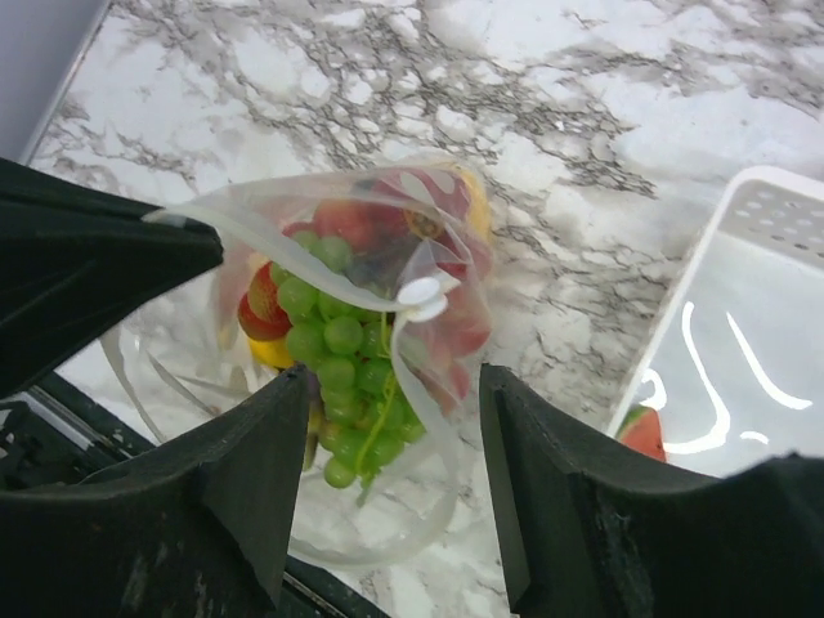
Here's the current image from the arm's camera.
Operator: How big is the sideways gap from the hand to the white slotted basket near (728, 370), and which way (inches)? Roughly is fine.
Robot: 9 to the right
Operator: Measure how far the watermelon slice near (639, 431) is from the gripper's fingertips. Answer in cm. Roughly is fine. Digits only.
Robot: 25
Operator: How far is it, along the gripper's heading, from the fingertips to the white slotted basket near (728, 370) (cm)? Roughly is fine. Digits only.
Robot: 11
